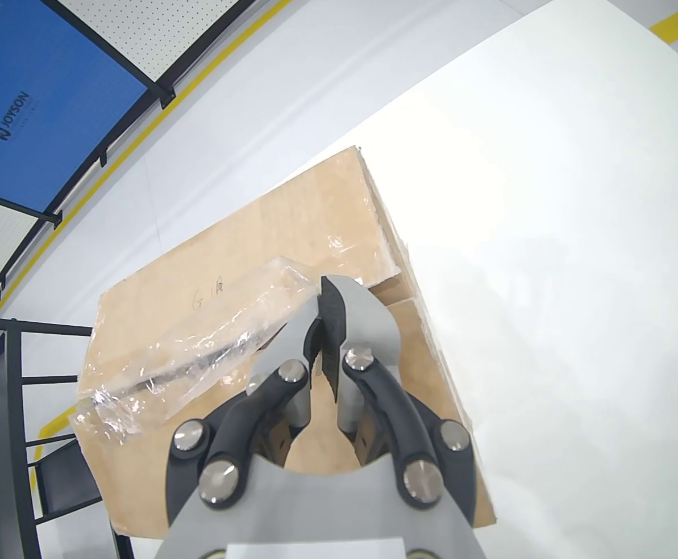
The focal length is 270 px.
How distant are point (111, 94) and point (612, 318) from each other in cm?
260.5

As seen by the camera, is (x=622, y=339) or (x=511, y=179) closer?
(x=622, y=339)

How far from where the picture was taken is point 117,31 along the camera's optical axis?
144.2 centimetres

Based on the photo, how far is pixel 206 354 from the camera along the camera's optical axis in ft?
0.515

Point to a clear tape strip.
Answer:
(194, 346)

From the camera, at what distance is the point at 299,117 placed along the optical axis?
4.362 feet

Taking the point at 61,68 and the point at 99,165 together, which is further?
the point at 99,165

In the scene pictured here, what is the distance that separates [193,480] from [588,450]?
1.048ft

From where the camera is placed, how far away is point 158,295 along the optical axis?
0.756 ft

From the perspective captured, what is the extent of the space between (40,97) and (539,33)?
2568 mm

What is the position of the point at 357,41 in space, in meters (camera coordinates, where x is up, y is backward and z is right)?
(1.152, -1.313, 0.087)

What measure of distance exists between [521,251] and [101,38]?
237.3 centimetres

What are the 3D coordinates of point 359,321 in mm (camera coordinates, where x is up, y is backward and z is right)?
(-15, -88, 6)

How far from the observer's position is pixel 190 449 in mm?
63

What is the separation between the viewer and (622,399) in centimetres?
22.6

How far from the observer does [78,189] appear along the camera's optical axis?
213.6 cm

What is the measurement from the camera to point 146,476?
0.593 feet

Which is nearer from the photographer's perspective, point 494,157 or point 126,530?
point 126,530
